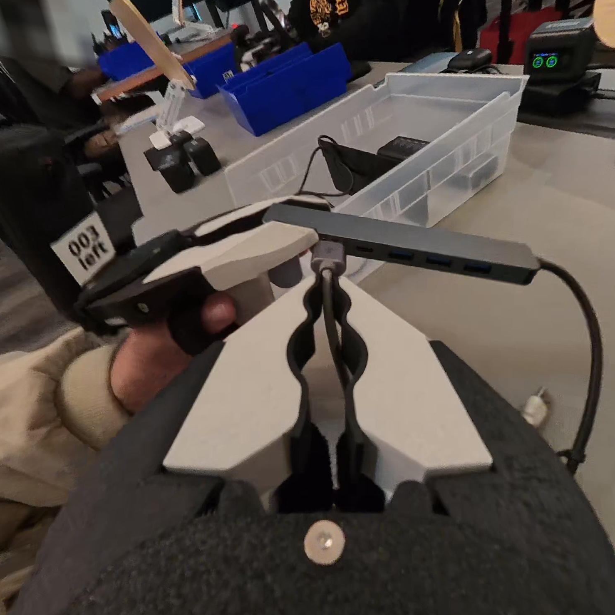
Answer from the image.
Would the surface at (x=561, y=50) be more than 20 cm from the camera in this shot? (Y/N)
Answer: Y.
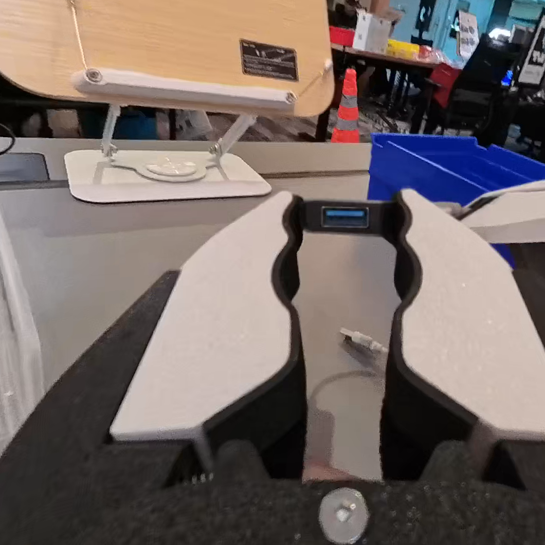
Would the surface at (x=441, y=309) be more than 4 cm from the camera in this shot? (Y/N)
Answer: Y.
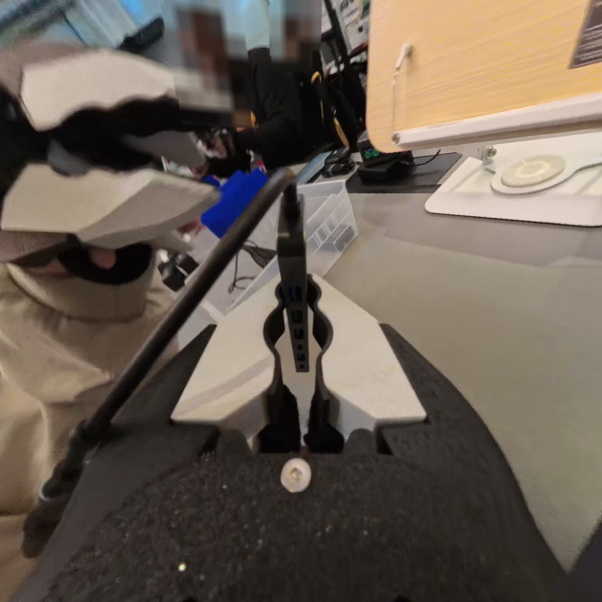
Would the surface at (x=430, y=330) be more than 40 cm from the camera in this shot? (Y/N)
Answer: N.
